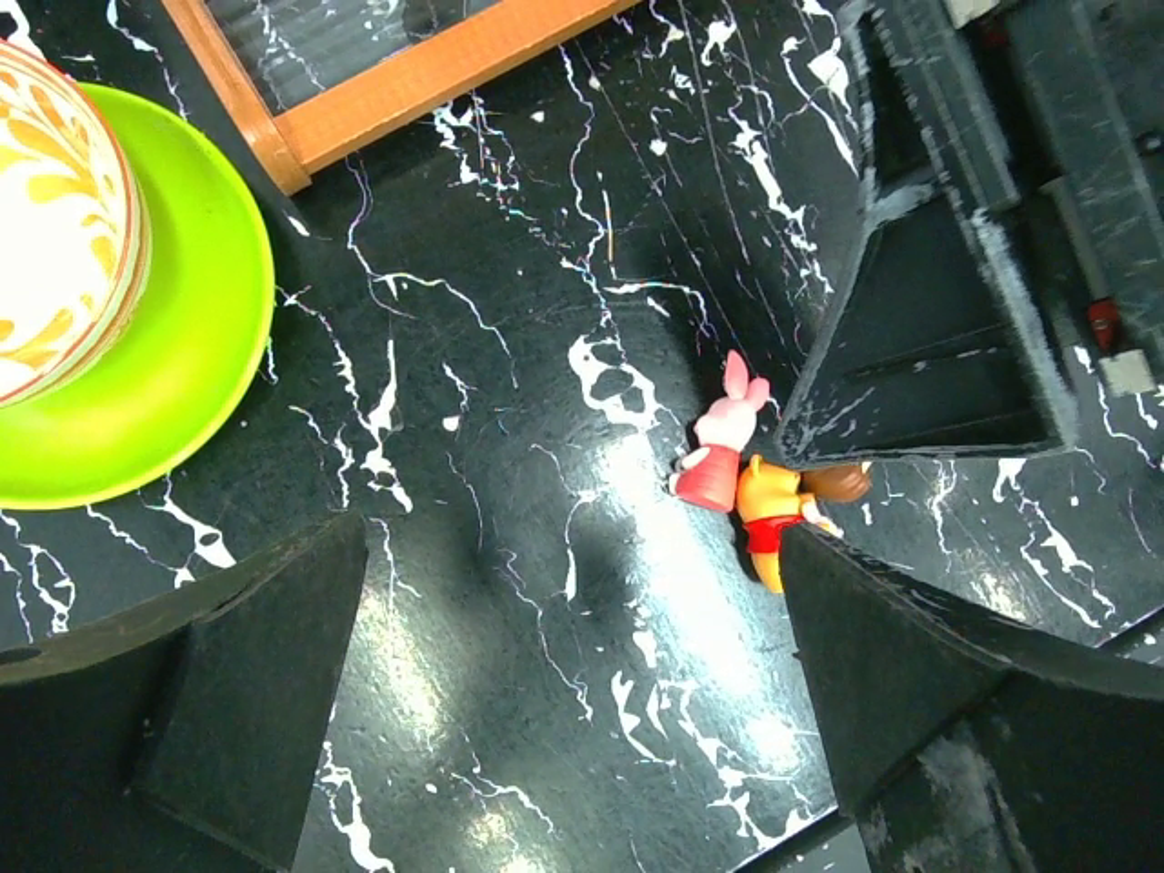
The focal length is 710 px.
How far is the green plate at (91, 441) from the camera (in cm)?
24.7
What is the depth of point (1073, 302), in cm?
15.0
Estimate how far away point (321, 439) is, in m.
0.262
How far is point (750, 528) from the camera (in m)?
0.255
